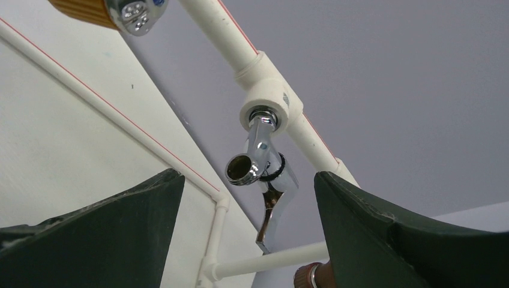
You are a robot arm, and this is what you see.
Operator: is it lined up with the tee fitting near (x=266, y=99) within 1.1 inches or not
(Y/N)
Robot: Y
